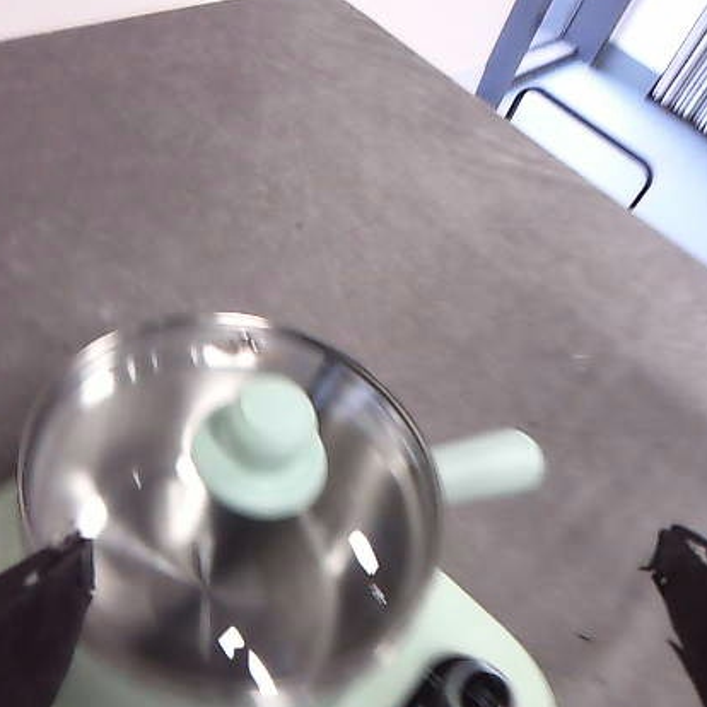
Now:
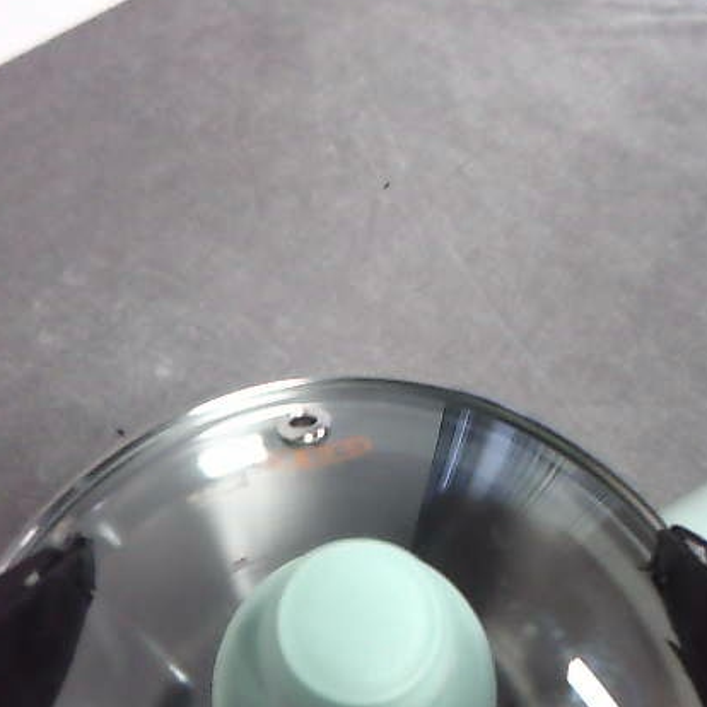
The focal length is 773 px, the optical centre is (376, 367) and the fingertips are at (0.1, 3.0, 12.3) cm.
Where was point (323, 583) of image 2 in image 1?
[263, 396]
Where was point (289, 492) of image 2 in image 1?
[225, 384]
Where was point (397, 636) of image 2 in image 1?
[295, 421]
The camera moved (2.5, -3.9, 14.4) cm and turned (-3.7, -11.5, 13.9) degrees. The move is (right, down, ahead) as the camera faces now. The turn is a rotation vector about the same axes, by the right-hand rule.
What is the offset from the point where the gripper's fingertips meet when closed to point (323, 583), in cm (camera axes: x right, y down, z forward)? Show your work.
Match in image 1: (263, 396)
Lens distortion: small
With the camera's turn undone = (263, 396) rotated by (3.7, 11.5, -13.9) degrees = (422, 354)
Parallax in y = 354 - 583 = -229 px
Pixels from centre = 354 - 367 = -13 px
Depth = (focal length * move down - pixels from centre * move ahead) / parallax = (773 * (-3.9) - (-13) * 14.4) / (-229) = (-3014.7 - (-187.2)) / (-229) = -2827.5 / (-229) = 12.3 cm
Right of the camera = (x - centre x) * depth / focal length = (323 - 376) * 12.3 / 773 = -0.8 cm
Down from the camera = (y - centre y) * depth / focal length = (583 - 367) * 12.3 / 773 = 3.4 cm
From the fingertips = (right, down, depth) - fingertips = (-0.8, 3.4, 12.3) - (0.1, 3.0, 12.3) = (-0.9, 0.4, 0.0) cm
Between the fingers? yes
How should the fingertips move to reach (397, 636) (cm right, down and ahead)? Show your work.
Match in image 1: (295, 421)
Lens distortion: small
With the camera's turn undone = (295, 421) rotated by (3.7, 11.5, -13.9) degrees = (459, 370)
Parallax in y = 370 - 636 = -266 px
Pixels from centre = 370 - 367 = 3 px
Depth = (focal length * move down - pixels from centre * move ahead) / parallax = (773 * (-3.9) - 3 * 14.4) / (-266) = (-3014.7 - 43.2) / (-266) = -3057.9 / (-266) = 11.5 cm
Right of the camera = (x - centre x) * depth / focal length = (397 - 376) * 11.5 / 773 = 0.3 cm
Down from the camera = (y - centre y) * depth / focal length = (636 - 367) * 11.5 / 773 = 4.0 cm
From the fingertips = (right, down, depth) - fingertips = (0.3, 4.0, 11.5) - (0.1, 3.0, 12.3) = (0.2, 1.0, -0.8) cm
Between the fingers? yes
